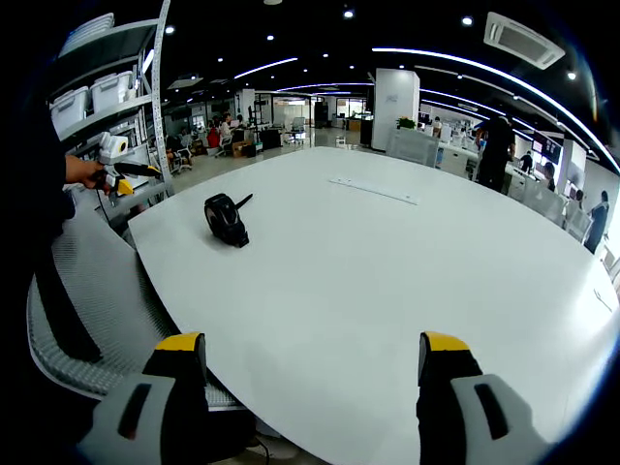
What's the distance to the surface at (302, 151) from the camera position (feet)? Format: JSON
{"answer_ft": 3.6}
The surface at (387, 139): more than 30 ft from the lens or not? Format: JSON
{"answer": false}
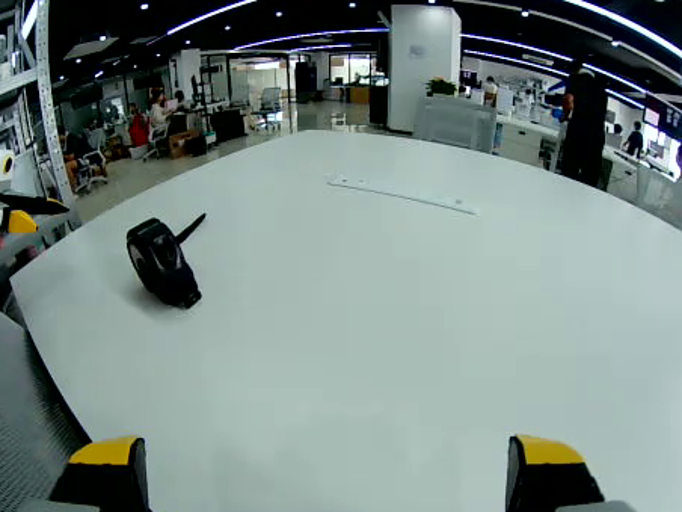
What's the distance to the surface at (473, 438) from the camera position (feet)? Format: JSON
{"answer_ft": 0.6}
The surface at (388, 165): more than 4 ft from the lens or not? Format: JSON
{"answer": false}
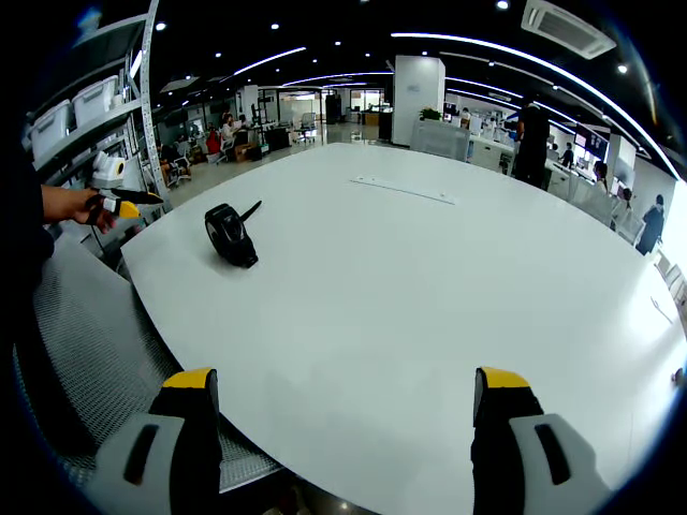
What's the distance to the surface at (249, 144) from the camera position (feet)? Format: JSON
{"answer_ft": 12.6}
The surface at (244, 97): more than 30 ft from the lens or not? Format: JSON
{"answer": false}
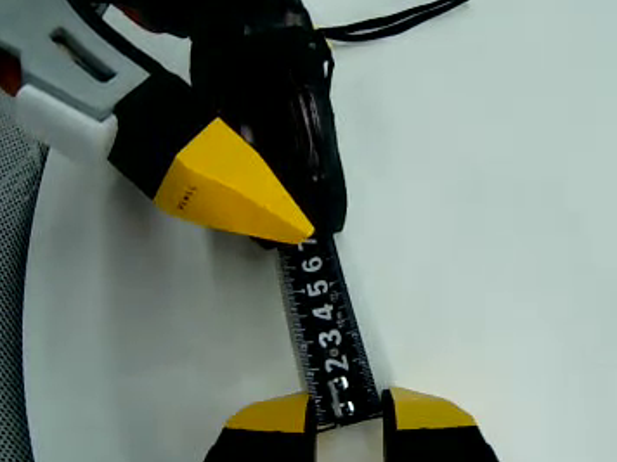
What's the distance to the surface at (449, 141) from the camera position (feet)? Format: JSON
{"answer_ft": 0.6}
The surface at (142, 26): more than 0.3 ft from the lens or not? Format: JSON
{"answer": true}
